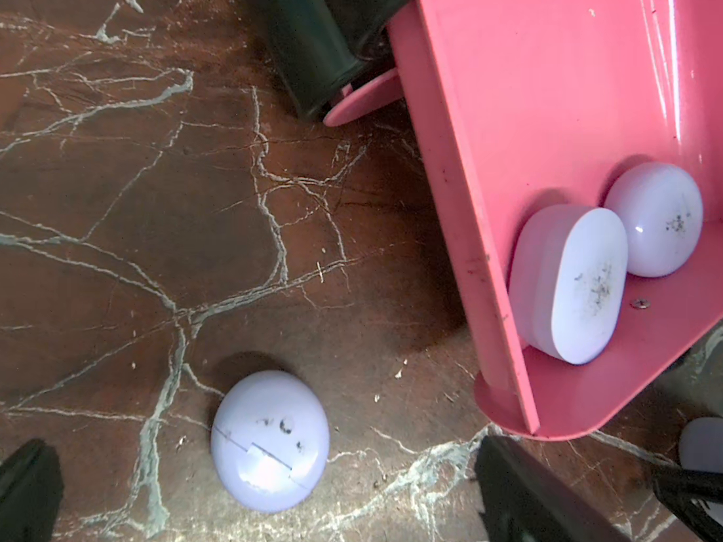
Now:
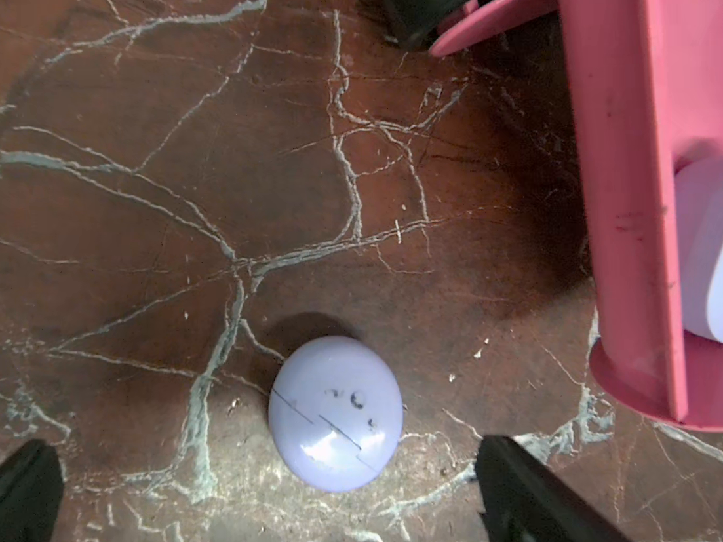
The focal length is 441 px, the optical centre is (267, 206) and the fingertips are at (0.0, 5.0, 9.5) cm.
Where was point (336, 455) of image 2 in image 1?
[270, 478]
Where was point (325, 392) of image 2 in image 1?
[256, 422]
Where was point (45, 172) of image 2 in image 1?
[0, 249]
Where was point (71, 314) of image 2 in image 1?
[28, 374]
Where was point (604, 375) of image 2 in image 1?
[481, 394]
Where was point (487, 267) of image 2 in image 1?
[401, 296]
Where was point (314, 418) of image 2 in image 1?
[248, 446]
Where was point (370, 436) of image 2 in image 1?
[300, 457]
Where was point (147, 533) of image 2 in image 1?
out of view
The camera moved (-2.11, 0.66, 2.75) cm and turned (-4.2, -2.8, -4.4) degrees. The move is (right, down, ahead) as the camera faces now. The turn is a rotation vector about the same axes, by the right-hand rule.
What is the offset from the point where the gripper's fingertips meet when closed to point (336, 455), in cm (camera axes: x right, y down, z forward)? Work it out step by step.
Match in image 1: (270, 478)
Lens distortion: small
Corrected for the turn = (270, 478) rotated by (4.2, 2.8, 4.4) degrees = (272, 436)
Shift in x = 272 − 336 = -64 px
Pixels from centre = 272 − 267 = 5 px
Depth = (focal length × move right − pixels from centre × move ahead) / shift = (441 × (-2.11) − 5 × 2.75) / (-64) = (-930.51 − 13.75) / (-64) = -944.26 / (-64) = 14.8 cm
Right of the camera ≈ 2.3 cm
Down from the camera ≈ 7.9 cm
Offset = (right, down, depth) − fingertips = (2.3, 7.9, 14.8) − (0.0, 5.0, 9.5) = (2.3, 2.9, 5.3) cm
Between the fingers? no
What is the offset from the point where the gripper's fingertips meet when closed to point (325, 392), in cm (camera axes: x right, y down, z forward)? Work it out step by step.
Match in image 1: (256, 422)
Lens distortion: small
Corrected for the turn = (256, 422) rotated by (4.2, 2.8, 4.4) degrees = (263, 382)
Shift in x = 263 − 325 = -62 px
Pixels from centre = 263 − 267 = -4 px
Depth = (focal length × move right − pixels from centre × move ahead) / shift = (441 × (-2.11) − (-4) × 2.75) / (-62) = (-930.51 − (-11)) / (-62) = -919.51 / (-62) = 14.8 cm
Right of the camera ≈ 1.9 cm
Down from the camera ≈ 5.9 cm
Offset = (right, down, depth) − fingertips = (1.9, 5.9, 14.8) − (0.0, 5.0, 9.5) = (1.9, 0.9, 5.3) cm
Between the fingers? no
